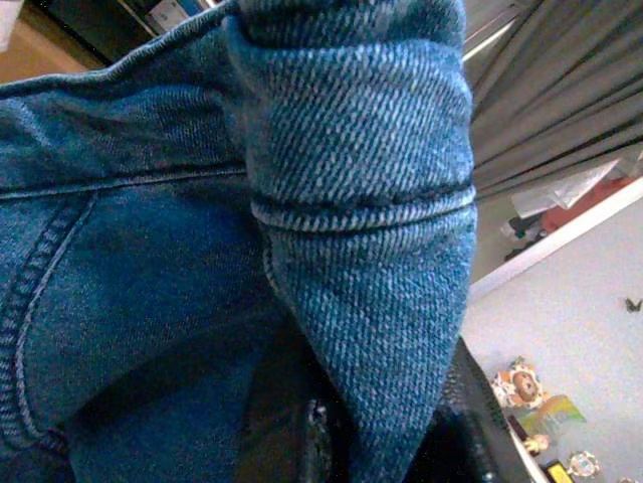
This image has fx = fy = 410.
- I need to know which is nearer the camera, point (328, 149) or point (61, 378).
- Of the two, point (328, 149) and point (61, 378), the one nearest the camera is point (328, 149).
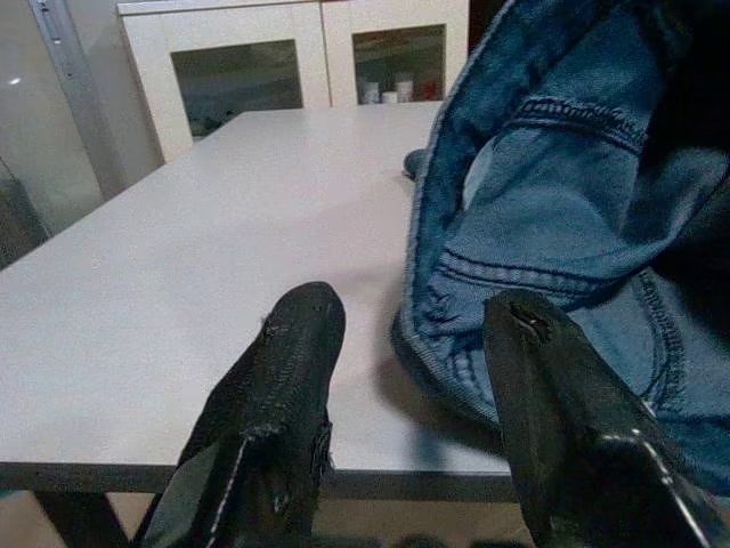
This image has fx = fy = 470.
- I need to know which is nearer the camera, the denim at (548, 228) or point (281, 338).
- Of the two, the denim at (548, 228) and point (281, 338), the one nearest the camera is point (281, 338).
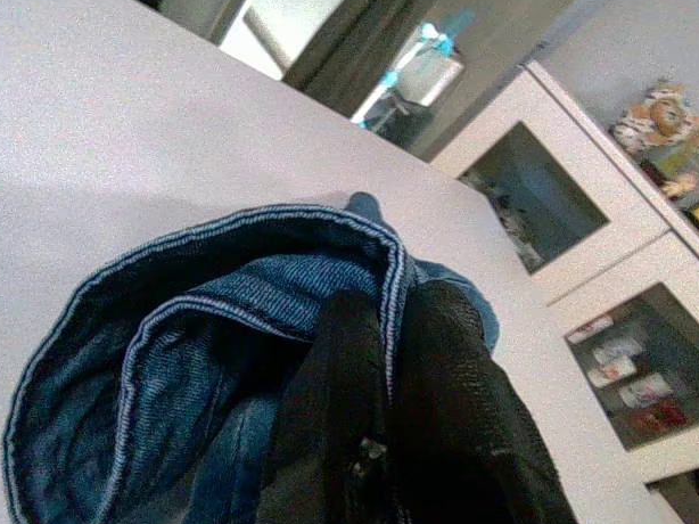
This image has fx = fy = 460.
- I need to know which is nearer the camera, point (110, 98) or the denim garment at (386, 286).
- Of the two, point (110, 98) and the denim garment at (386, 286), the one nearest the camera is the denim garment at (386, 286).
